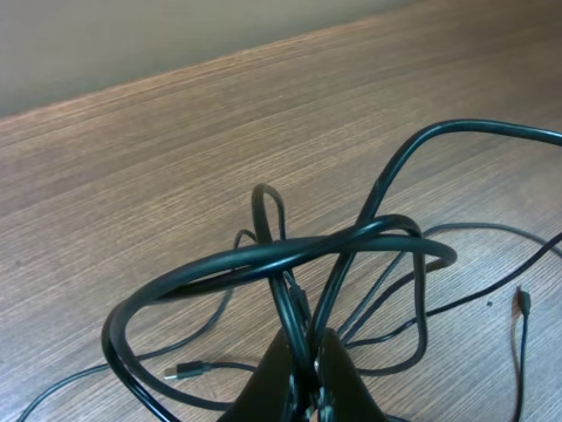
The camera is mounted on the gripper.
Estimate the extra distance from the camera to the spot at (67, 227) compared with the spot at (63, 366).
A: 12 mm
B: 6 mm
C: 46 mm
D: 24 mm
C: 46 mm
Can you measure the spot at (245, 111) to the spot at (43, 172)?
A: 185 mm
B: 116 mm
A: 185 mm
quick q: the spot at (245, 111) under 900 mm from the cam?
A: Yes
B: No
A: Yes
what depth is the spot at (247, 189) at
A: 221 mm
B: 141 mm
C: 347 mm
C: 347 mm
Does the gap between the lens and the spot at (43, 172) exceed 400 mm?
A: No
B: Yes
A: No
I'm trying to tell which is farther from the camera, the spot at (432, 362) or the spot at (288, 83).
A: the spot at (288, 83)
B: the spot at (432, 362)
A: the spot at (288, 83)
